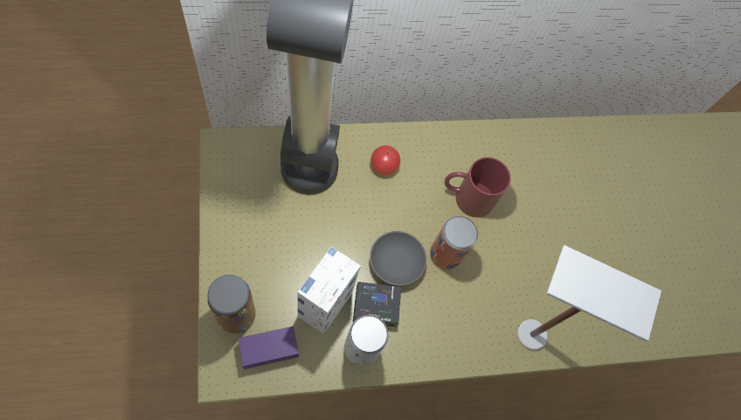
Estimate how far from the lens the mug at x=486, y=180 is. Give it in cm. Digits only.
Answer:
124.9
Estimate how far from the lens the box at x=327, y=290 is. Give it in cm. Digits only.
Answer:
97.5
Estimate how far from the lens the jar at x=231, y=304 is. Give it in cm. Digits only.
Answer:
97.2
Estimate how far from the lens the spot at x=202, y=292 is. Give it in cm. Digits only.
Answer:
111.6
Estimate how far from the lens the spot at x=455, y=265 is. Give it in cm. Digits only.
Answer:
116.8
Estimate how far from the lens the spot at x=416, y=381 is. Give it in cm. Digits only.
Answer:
109.6
